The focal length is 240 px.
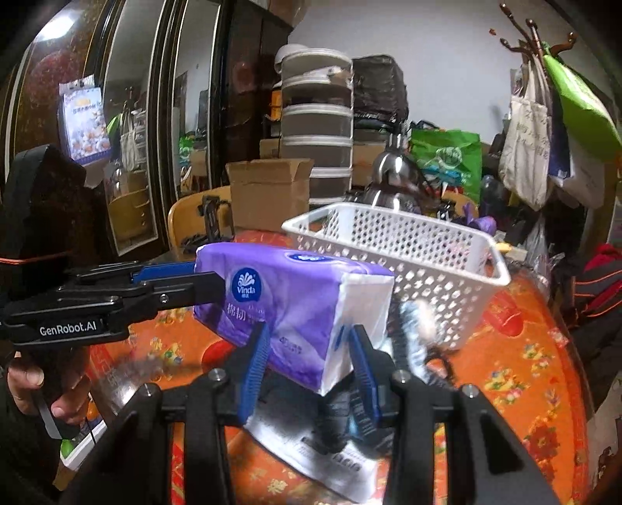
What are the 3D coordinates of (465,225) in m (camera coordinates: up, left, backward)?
(0.125, -0.474, -0.598)

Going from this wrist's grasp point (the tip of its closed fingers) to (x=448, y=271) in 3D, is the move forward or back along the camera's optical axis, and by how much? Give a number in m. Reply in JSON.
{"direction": "forward", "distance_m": 0.086}

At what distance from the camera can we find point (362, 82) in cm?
88.1

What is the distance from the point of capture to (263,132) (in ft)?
3.95

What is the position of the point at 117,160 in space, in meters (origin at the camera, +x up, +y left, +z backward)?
(0.704, 1.259, -1.082)

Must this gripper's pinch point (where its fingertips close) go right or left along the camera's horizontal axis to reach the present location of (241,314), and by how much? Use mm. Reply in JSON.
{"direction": "left", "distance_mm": 39}

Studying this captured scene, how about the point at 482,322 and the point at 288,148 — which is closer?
the point at 482,322

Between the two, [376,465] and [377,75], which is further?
[377,75]

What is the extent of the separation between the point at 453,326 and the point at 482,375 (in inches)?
3.45

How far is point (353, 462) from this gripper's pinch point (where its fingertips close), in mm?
124

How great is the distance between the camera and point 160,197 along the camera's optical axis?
81.5 cm

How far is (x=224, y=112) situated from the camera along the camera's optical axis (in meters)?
0.93

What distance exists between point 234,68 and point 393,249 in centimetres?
117.2

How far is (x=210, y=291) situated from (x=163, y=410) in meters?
0.09

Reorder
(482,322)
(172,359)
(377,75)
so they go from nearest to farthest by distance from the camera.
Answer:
1. (172,359)
2. (482,322)
3. (377,75)

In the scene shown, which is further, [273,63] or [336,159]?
[273,63]

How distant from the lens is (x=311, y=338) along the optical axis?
10.6 cm

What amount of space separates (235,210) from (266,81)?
3.353ft

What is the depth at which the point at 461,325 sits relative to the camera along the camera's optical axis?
0.24 meters

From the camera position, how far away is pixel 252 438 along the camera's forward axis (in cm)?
18.0

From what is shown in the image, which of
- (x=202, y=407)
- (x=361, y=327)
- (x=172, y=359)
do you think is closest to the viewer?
(x=202, y=407)

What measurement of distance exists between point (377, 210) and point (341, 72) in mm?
467

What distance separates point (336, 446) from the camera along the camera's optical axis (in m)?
0.15

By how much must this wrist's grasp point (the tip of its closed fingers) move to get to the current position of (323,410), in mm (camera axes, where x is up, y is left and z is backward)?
(-74, -11, -31)

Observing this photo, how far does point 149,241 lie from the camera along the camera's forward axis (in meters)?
0.84

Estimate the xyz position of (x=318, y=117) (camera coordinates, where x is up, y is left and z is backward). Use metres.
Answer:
(0.442, -0.032, -0.606)

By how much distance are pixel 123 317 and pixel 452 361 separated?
0.34 metres
